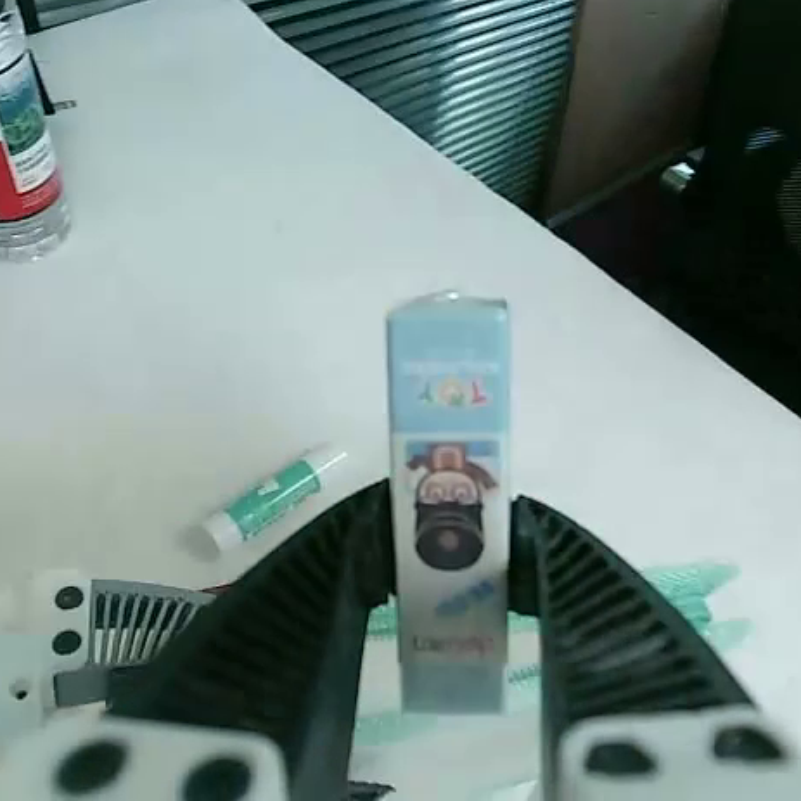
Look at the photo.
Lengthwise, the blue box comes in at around 7.2 cm.
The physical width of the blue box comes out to 1.9 cm.
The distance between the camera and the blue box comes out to 12.1 cm.
